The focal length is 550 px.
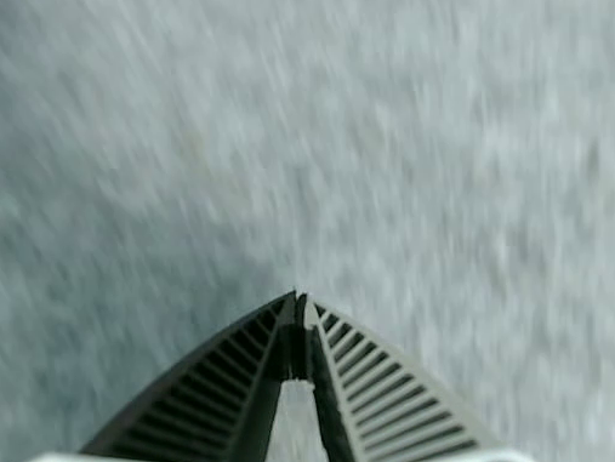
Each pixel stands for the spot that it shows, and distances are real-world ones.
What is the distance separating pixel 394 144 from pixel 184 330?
0.235ft

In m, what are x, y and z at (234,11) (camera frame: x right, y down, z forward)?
(-0.019, -0.058, 0.146)

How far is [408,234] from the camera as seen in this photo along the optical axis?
0.143 m

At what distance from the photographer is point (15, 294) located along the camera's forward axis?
0.137 meters

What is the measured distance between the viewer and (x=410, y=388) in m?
0.097

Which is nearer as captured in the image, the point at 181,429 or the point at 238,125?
the point at 181,429

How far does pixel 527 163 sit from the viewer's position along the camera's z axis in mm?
145

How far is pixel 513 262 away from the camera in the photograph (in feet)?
0.470

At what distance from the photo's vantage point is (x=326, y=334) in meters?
0.115

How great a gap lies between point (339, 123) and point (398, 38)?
0.093 feet

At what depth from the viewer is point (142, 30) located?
145 mm

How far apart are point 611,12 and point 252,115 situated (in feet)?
0.332

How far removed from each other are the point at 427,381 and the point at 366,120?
7.3cm

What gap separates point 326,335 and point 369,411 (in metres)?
0.024

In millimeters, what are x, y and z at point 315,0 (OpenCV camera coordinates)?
(2, -62, 147)

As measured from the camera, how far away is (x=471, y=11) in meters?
0.148

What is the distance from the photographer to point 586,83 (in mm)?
147

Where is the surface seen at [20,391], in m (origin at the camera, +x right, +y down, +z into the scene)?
(-0.069, 0.038, 0.135)

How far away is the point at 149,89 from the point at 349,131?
0.053m

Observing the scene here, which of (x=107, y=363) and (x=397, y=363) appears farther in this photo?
(x=107, y=363)

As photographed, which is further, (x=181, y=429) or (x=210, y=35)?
(x=210, y=35)
